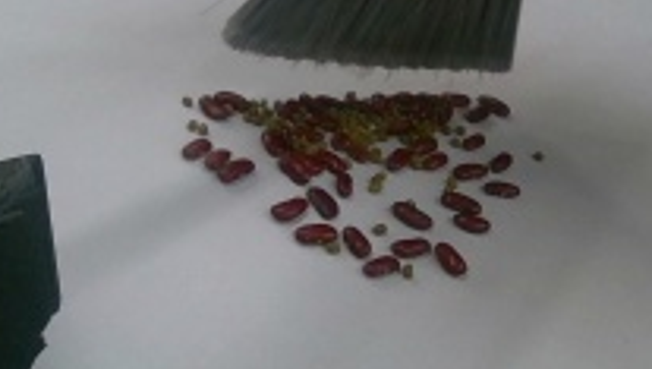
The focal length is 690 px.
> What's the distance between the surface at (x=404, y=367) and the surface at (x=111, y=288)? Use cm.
10 centimeters
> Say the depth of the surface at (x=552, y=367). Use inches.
9 inches
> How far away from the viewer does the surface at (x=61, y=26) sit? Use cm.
34 centimeters
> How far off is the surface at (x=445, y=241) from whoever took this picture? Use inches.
11 inches
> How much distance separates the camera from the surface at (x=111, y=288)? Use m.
0.23 meters
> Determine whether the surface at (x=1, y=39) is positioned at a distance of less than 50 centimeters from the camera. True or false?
true
